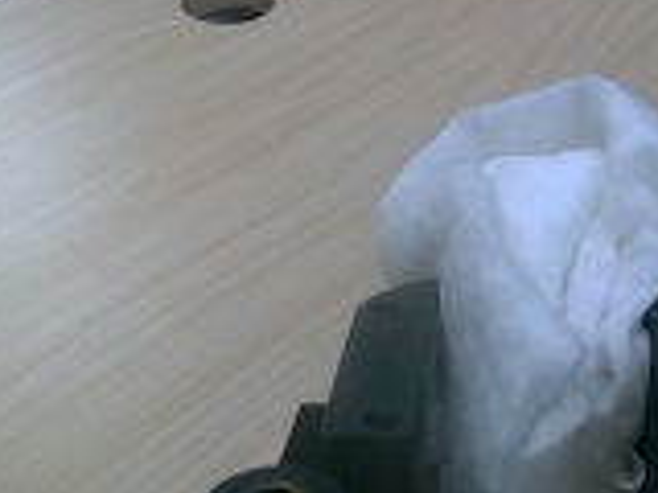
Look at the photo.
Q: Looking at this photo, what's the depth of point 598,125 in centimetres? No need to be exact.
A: 11 cm
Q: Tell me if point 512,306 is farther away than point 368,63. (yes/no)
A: no
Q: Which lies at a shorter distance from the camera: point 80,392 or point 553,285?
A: point 553,285
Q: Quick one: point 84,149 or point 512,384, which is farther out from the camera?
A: point 84,149
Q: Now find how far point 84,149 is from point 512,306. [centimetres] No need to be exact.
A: 34 cm
